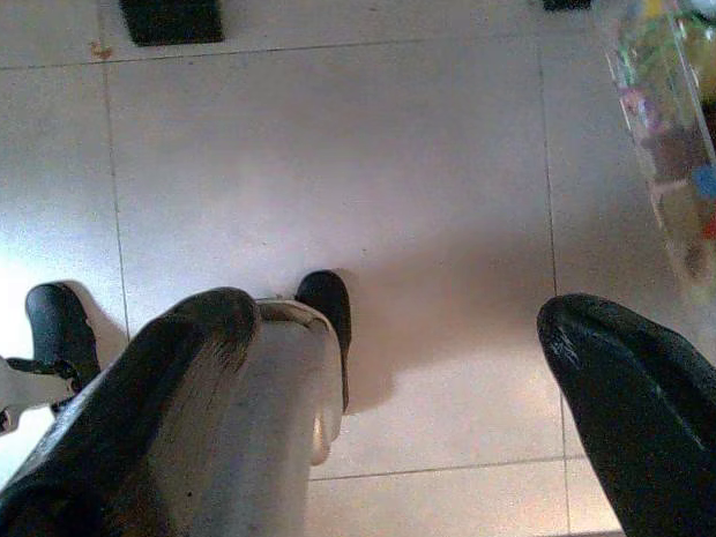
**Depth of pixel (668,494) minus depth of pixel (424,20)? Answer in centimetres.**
-53.7cm.

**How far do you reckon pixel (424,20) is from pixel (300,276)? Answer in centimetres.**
37.2cm.

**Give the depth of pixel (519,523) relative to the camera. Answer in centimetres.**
66.0cm.

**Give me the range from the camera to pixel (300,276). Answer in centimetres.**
62.2cm.

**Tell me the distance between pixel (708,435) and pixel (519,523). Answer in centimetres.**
71.0cm.

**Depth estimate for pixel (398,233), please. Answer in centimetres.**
62.2cm.

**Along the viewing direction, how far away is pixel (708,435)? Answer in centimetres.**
6.1cm.

